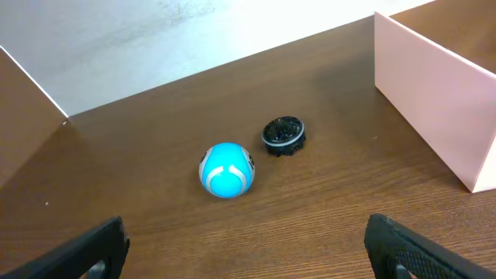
Does the blue ball at <226, 170> lie left or right of the jaws? left
How much more must the gripper move forward for its fingers to be level with the blue ball at <226, 170>? Report lengths in mm. 140
